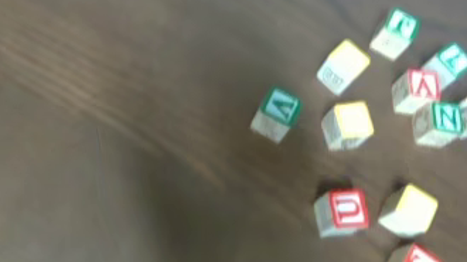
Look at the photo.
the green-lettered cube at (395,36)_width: 3.2 cm
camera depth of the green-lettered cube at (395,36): 43.6 cm
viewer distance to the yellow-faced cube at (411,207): 37.4 cm
